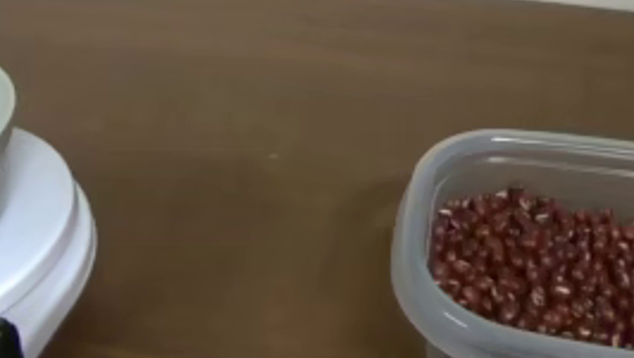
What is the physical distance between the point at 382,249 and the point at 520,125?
0.14 meters

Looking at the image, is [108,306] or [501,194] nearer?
[501,194]

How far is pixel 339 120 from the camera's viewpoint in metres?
0.45

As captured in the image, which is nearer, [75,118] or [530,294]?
[530,294]

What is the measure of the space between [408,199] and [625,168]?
9.3 centimetres

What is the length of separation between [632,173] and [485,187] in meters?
0.06

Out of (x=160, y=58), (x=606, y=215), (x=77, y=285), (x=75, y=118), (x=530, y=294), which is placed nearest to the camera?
(x=530, y=294)

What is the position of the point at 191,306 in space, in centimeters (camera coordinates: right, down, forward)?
(-5.0, 5.2, 33.7)

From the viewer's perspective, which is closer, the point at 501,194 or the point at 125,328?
the point at 501,194

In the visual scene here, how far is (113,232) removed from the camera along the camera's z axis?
374 mm

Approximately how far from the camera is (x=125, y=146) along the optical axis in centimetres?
42.9

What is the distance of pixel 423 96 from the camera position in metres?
0.47

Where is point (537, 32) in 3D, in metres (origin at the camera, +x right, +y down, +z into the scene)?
(0.163, -0.108, 0.551)

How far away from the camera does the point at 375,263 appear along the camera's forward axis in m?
0.36

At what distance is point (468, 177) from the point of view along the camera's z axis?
305 millimetres

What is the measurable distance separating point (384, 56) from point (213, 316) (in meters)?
0.24

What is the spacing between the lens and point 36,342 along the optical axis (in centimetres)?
30.3

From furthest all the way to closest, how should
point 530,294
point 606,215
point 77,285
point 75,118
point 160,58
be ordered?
point 160,58 → point 75,118 → point 77,285 → point 606,215 → point 530,294

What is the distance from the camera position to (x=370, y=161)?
42.0 centimetres

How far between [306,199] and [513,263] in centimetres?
14.1

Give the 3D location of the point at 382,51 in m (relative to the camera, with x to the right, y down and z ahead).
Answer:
(0.045, -0.087, 0.522)

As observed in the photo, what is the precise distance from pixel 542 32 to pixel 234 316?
0.34 m

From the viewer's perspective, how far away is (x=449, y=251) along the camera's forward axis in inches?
11.09
